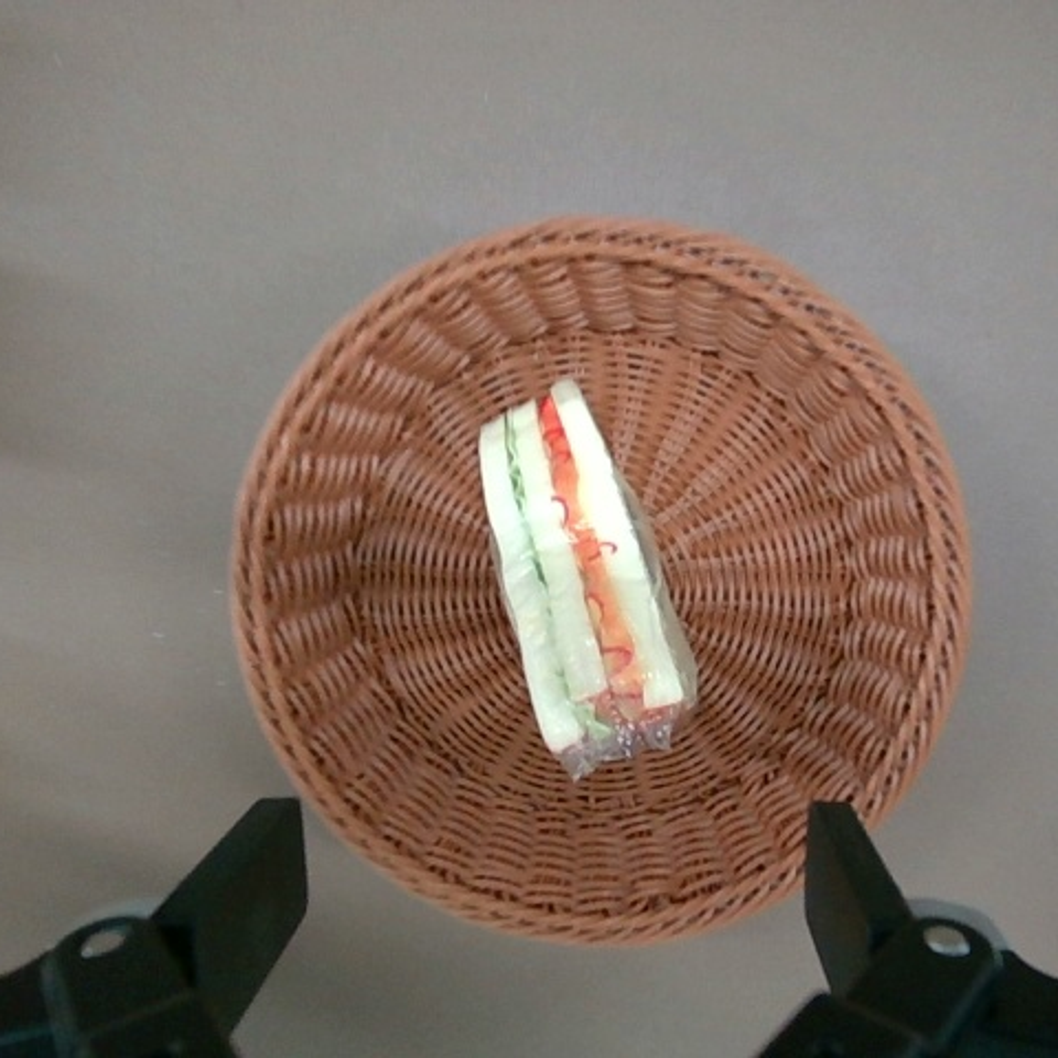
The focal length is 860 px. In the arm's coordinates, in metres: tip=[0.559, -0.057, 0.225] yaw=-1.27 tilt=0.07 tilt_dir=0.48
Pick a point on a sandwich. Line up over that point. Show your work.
Sandwich: at (578, 598)
Going straight down, the gripper lands at: (589, 674)
Gap right in the picture: about -0.004 m
Gap up in the picture: about 0.021 m
Picture right, in the arm's axes = (cos(yaw), sin(yaw)) = (cos(-1.27), sin(-1.27)) = (0.296, -0.955)
Picture up, in the arm's axes = (-sin(yaw), cos(yaw)) = (0.955, 0.296)
Move = gap right * picture right + gap up * picture up = -0.004 * (0.296, -0.955) + 0.021 * (0.955, 0.296) = (0.019, 0.010) m
Target = tip + move = (0.559, -0.057) + (0.019, 0.010) = (0.578, -0.047) m
Distance to move = sqrt(0.019^2 + 0.010^2) = 0.021 m
Lined up already (within 0.02 m)? 0.021 >= 0.02, so no
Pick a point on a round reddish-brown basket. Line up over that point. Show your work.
Round reddish-brown basket: at (336, 664)
Going straight down, the gripper lands at: (589, 674)
Gap right in the picture: about -0.117 m
Gap up in the picture: about -0.021 m
Picture right, in the arm's axes = (cos(yaw), sin(yaw)) = (cos(-1.27), sin(-1.27)) = (0.296, -0.955)
Picture up, in the arm's axes = (-sin(yaw), cos(yaw)) = (0.955, 0.296)
Move = gap right * picture right + gap up * picture up = -0.117 * (0.296, -0.955) + (-0.021) * (0.955, 0.296) = (-0.055, 0.106) m
Target = tip + move = (0.559, -0.057) + (-0.055, 0.106) = (0.504, 0.049) m
Distance to move = sqrt((-0.055)^2 + 0.106^2) = 0.119 m
Lined up already (within 0.02 m)? 0.119 >= 0.02, so no
